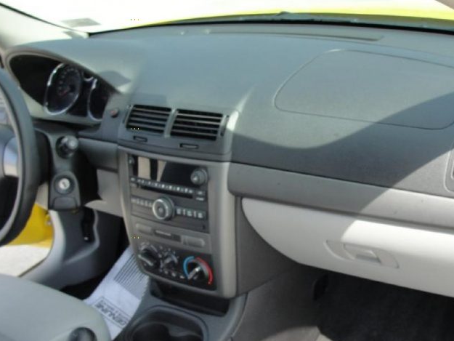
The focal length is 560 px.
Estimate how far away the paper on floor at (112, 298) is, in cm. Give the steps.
Edge pixels: (129, 248), (111, 338)
Actual size ≈ 37.1 cm
Apparent size = √((129 - 111)² + (338 - 248)²) = 92 px
Depth = focal length × actual size / apparent size = 560 × 37.1 / 92 = 225.8 cm
